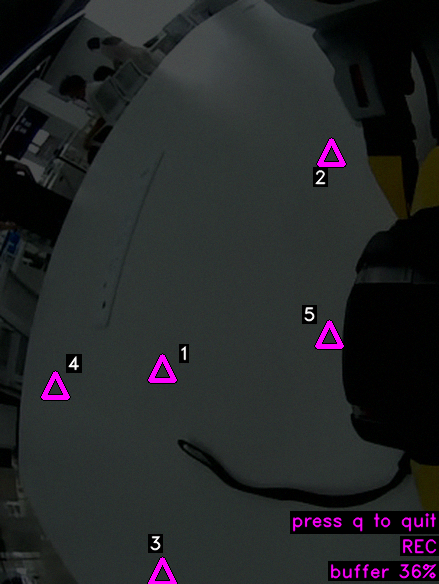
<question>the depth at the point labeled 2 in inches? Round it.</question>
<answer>In camera coordinates, the point labeled 2 has a depth of 9 inches.</answer>
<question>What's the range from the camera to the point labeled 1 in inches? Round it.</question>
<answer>The photo places the point labeled 1 at a depth of 11 inches.</answer>
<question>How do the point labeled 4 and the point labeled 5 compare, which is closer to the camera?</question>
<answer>The point labeled 4 and the point labeled 5 differ in depth, and the closer of them is the point labeled 5.</answer>
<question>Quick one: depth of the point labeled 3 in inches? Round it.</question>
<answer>Measured from the camera, the point labeled 3 is 8 inches away.</answer>
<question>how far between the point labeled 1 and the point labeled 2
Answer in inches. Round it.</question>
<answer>The real-world distance between the point labeled 1 and the point labeled 2 is approximately 10 inches.</answer>
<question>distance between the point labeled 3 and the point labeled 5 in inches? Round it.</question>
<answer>Measured in 3D, the distance from the point labeled 3 to the point labeled 5 is 11 inches.</answer>
